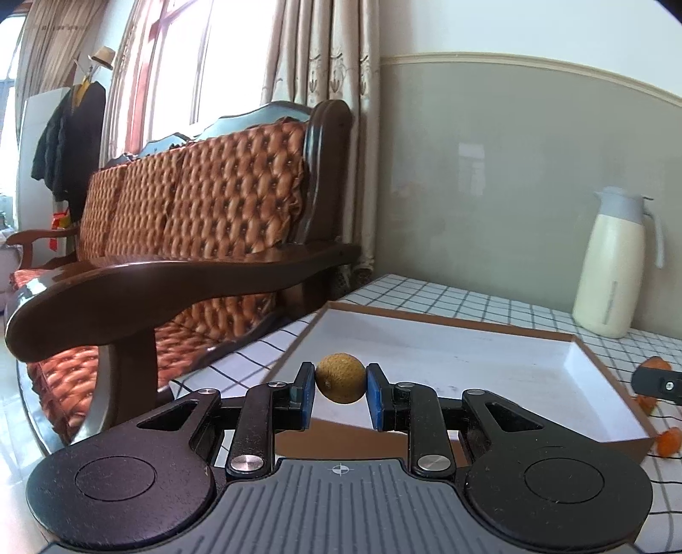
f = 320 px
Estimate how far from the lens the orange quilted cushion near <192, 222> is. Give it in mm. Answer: Roughly 766 millimetres from the viewpoint.
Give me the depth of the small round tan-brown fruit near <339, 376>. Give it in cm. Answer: 13.3 centimetres from the camera.
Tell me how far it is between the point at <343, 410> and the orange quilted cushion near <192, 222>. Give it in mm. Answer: Roughly 703 millimetres in a straight line.
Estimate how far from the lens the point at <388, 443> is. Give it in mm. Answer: Close to 181 millimetres.
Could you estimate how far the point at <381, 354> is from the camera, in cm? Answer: That's 35.9 centimetres.
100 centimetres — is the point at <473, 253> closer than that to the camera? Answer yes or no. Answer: yes
